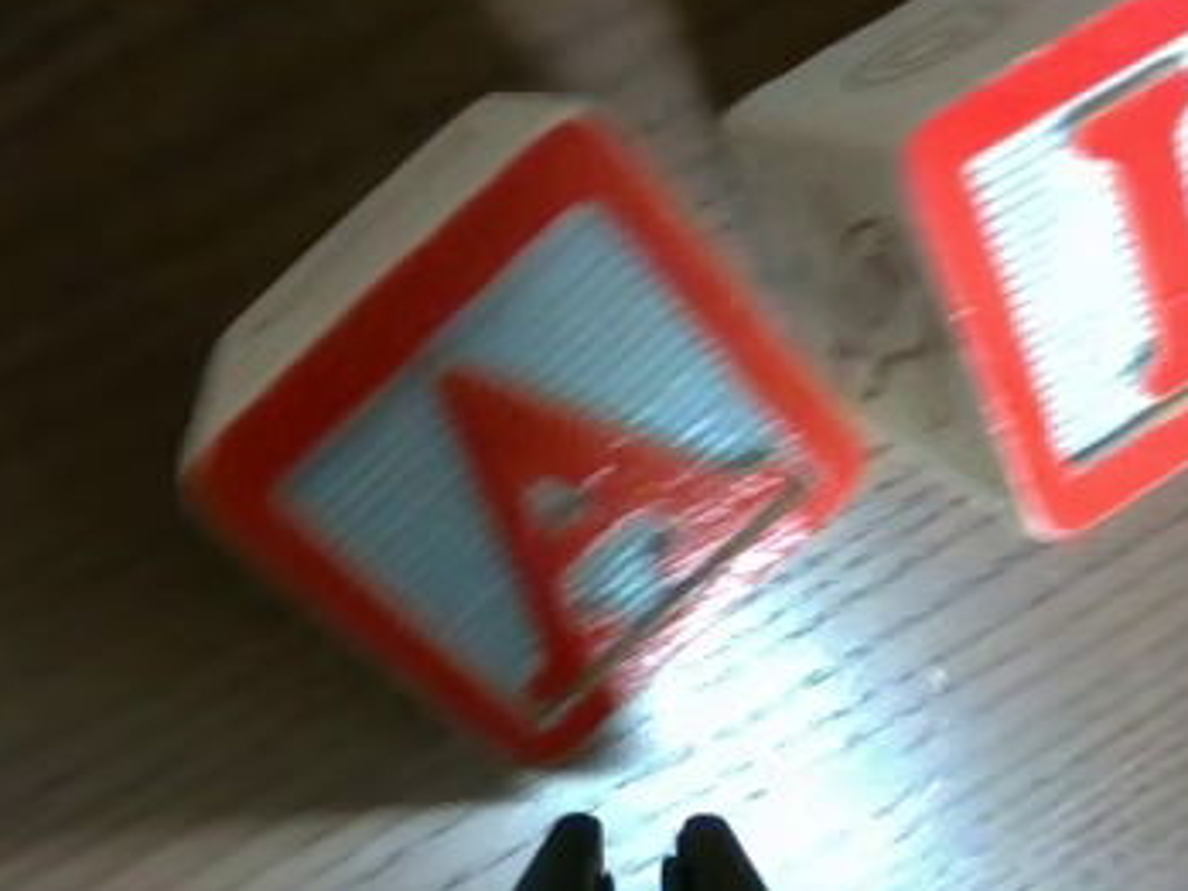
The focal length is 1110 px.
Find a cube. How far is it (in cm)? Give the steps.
Position in the image: (527, 448)
Endpoints: (322, 613), (715, 249)
Span in pixels = √((715 − 322)² + (613 − 249)²) = 536 px
True span ≈ 2.9 cm
Depth = focal length × true span ÷ span in pixels = 1110 × 2.9 ÷ 536 = 6.0 cm
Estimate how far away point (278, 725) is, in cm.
9.5
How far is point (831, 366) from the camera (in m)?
0.092
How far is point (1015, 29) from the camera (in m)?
0.068
